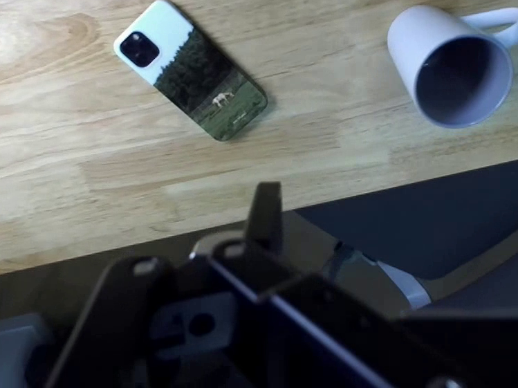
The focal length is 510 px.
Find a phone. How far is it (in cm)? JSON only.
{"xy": [164, 48], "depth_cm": 49.0}
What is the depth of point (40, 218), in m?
0.58
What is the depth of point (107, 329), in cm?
8.9
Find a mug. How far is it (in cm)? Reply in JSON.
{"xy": [450, 57], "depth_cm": 52.0}
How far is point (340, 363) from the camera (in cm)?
7.9
